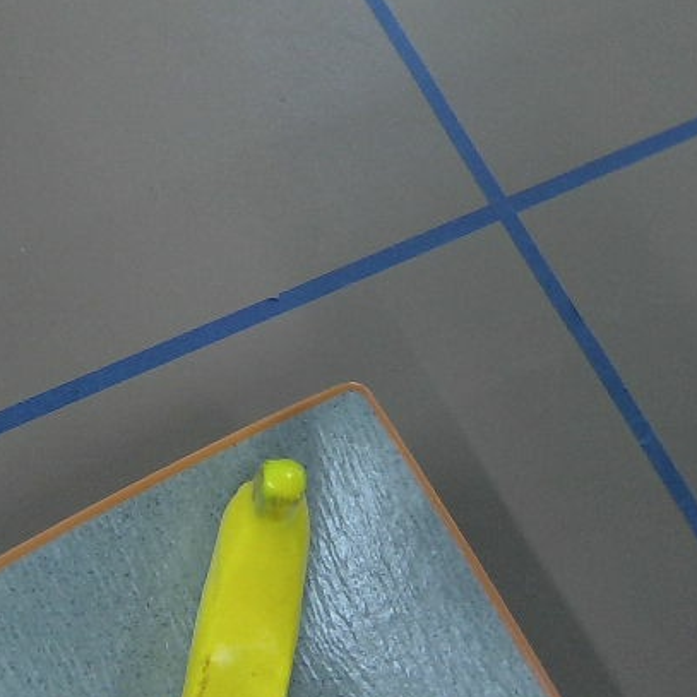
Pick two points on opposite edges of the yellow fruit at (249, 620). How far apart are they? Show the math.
Actual size ≈ 3.4 cm
Edge pixels: (198, 612), (296, 628)
Apparent size = √((296 - 198)² + (628 - 612)²) = 99 px
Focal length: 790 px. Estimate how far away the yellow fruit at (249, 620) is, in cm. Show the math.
Distance from the camera = focal length × actual size / apparent size = 790 × 3.4 / 99 = 27.1 cm
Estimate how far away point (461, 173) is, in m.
0.43
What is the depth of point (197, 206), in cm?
40.4
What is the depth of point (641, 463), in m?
0.39
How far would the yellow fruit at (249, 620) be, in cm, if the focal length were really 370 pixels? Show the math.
Distance from the camera = focal length × actual size / apparent size = 370 × 3.4 / 99 = 12.7 cm
